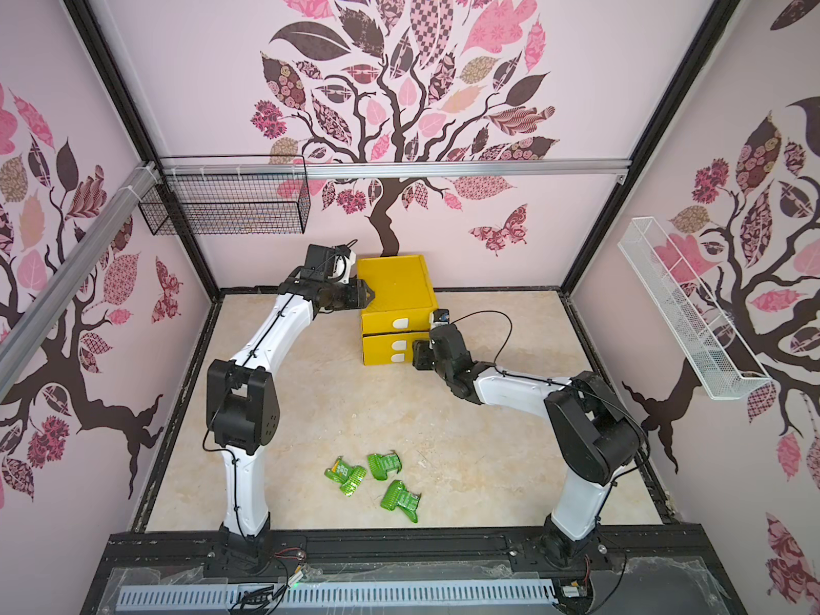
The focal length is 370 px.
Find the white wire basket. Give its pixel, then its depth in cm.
(725, 364), 66.4 cm
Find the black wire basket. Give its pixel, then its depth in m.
(190, 196), 1.067 m
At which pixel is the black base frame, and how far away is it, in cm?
(662, 570), 73.3 cm
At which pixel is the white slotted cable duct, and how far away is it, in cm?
(239, 597), 73.1 cm
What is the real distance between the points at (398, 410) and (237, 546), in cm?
46.6
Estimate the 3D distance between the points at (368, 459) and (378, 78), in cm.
86.3
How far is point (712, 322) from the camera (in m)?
0.741
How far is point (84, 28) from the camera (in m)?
0.698
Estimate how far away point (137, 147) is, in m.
0.867
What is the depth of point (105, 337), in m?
0.769
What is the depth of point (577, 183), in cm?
100.2
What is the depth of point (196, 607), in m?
0.709
